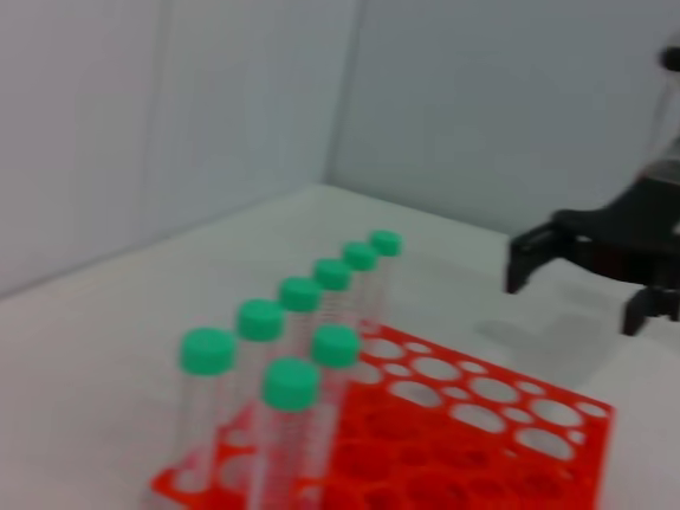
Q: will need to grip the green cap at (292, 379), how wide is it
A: About 2.0 centimetres.
